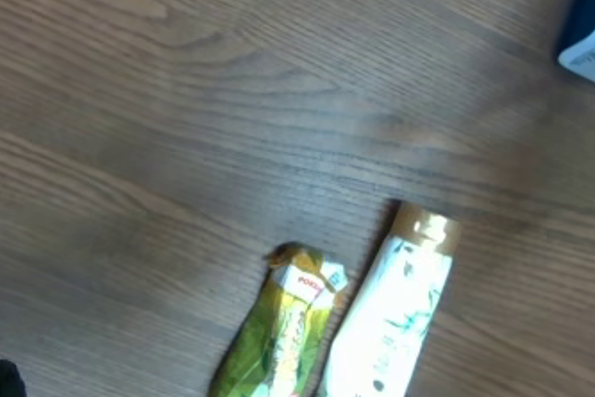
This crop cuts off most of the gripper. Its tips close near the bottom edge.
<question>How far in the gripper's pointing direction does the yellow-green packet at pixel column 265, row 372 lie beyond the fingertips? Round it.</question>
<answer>22 cm</answer>
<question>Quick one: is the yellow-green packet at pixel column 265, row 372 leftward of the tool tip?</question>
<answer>Yep</answer>
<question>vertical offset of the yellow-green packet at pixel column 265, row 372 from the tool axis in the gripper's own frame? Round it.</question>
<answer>20 cm down</answer>
